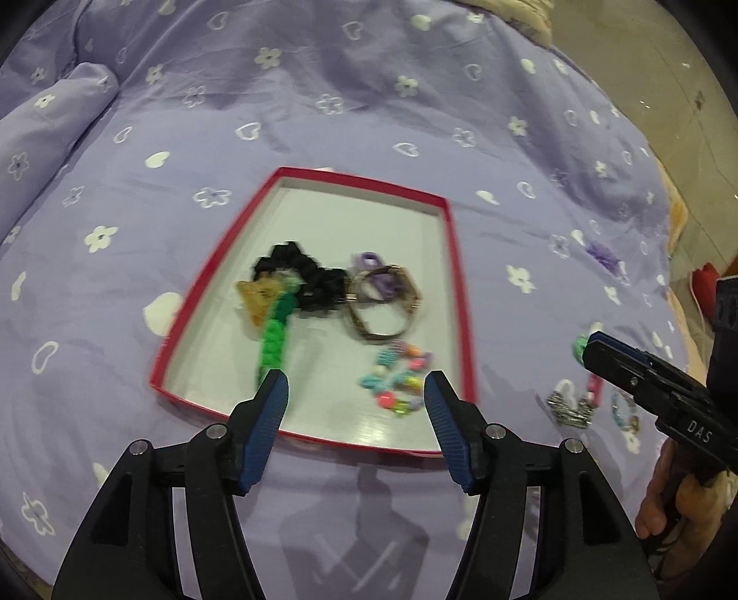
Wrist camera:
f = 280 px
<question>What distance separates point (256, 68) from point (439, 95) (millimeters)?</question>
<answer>323 millimeters.</answer>
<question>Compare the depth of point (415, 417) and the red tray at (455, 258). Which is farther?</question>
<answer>The red tray at (455, 258).</answer>
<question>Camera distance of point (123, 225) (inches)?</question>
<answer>9.0 inches.</answer>
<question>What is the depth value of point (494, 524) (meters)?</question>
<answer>0.042 meters.</answer>
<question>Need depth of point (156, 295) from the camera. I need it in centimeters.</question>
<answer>19.9 centimeters.</answer>
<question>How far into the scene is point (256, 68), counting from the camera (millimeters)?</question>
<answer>323 millimeters.</answer>
